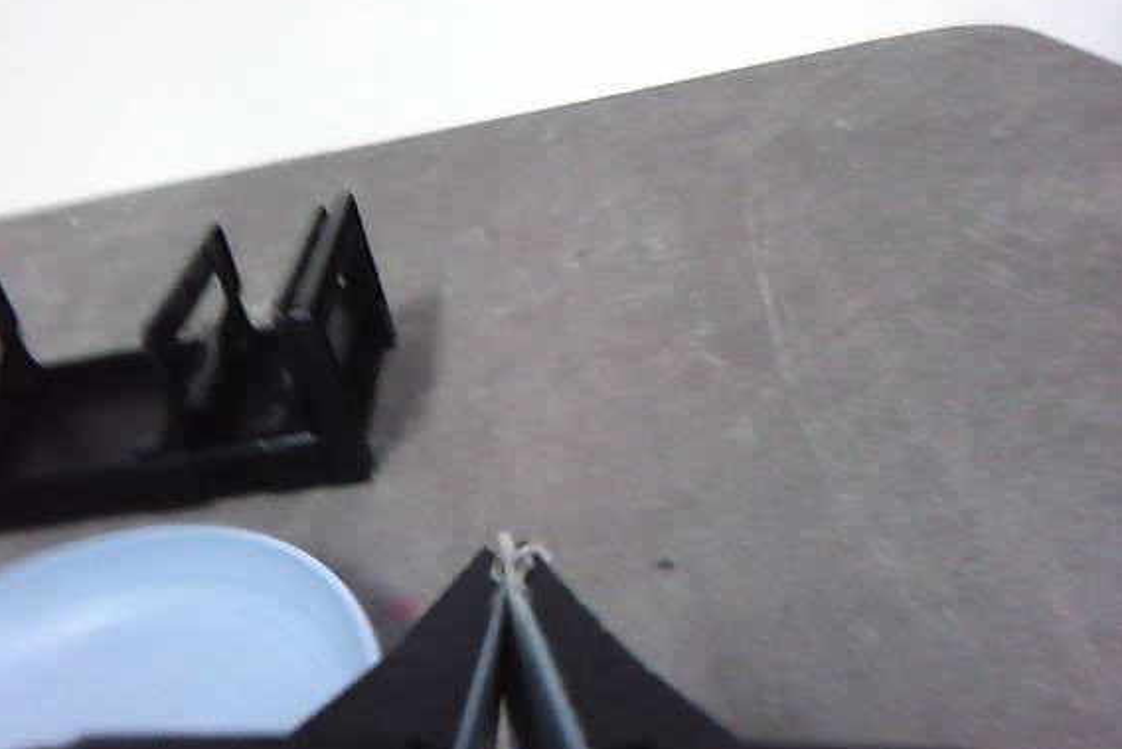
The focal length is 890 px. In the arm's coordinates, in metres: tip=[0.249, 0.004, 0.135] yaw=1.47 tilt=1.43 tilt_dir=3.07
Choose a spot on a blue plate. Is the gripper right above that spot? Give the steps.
Blue plate: at (85, 686)
Going straight down, the gripper lands: below the picture
Offset right in the picture ≈ -0.164 m
Offset up in the picture ≈ 0.106 m
Picture right, in the arm's axes = (cos(yaw), sin(yaw)) = (cos(1.47), sin(1.47)) = (0.101, 0.995)
Picture up, in the arm's axes = (-sin(yaw), cos(yaw)) = (-0.995, 0.101)
Move = offset right × picture right + offset up × picture up = -0.164 × (0.101, 0.995) + 0.106 × (-0.995, 0.101) = (-0.122, -0.152) m
Goal = tip + move = (0.249, 0.004) + (-0.122, -0.152) = (0.127, -0.148) m
Length of the move = √((-0.122)² + (-0.152)²) = 0.195 m
Lined up (within 0.02 m)? 0.195 ≥ 0.02, so no
